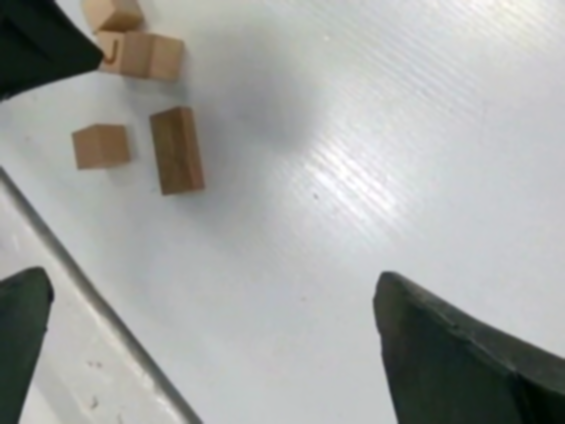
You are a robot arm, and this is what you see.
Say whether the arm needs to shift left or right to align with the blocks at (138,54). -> left
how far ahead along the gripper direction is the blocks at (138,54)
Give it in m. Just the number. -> 0.256
